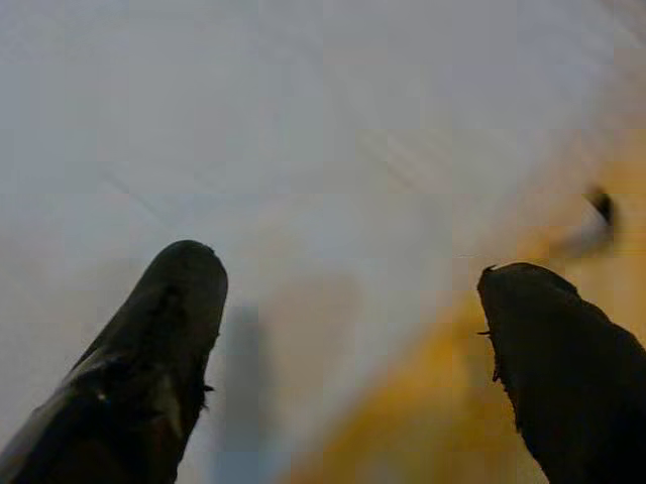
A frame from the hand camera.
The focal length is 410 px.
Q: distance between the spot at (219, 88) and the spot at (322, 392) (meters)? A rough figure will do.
0.14 meters.

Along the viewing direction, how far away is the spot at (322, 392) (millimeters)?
128 millimeters.

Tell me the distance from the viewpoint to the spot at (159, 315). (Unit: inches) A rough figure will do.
3 inches.

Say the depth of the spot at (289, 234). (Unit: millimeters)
151 millimeters.

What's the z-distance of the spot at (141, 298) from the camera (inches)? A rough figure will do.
3 inches.

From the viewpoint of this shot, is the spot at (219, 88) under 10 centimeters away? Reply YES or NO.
NO.

